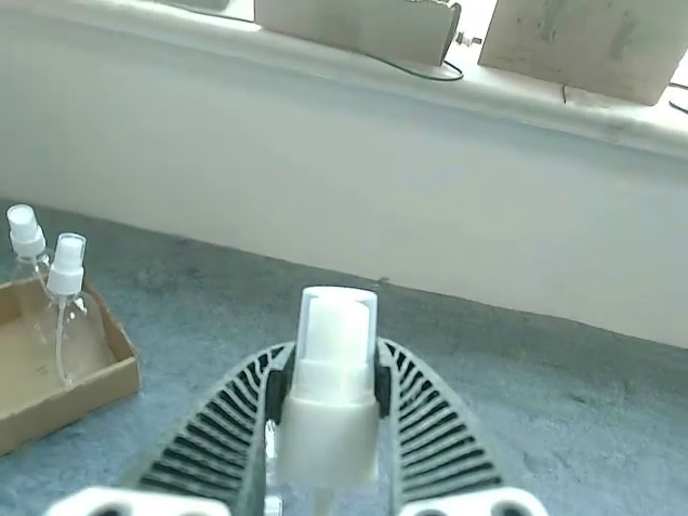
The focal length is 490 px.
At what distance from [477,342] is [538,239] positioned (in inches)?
5.16

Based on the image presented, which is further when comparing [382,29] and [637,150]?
[637,150]

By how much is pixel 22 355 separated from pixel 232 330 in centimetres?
18.4

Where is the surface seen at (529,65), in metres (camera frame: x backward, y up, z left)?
(-0.451, 0.179, -0.172)

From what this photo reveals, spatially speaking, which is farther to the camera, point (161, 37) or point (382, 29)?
point (161, 37)

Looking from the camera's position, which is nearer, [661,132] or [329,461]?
[329,461]

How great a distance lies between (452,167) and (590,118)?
0.132m

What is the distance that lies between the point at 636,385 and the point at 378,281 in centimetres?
30.3

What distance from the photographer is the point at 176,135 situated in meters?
0.535

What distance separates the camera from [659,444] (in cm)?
45.8

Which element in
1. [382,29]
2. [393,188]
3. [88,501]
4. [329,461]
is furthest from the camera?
[393,188]

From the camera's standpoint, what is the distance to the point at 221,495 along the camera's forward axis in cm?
7.9

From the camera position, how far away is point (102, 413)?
41.0cm

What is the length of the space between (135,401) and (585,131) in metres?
0.459

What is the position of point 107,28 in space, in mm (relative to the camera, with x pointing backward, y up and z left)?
(-459, 213, 219)

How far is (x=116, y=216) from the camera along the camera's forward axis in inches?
24.29

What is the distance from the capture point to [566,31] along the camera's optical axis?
435 mm

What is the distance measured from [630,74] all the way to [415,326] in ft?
1.052

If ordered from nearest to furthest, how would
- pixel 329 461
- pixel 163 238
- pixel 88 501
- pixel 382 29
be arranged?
pixel 88 501, pixel 329 461, pixel 382 29, pixel 163 238

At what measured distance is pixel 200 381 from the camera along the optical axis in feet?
1.470

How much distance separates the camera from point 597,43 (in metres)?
0.435

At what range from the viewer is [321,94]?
479 mm

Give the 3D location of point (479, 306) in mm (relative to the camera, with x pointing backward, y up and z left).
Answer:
(-582, -59, -163)
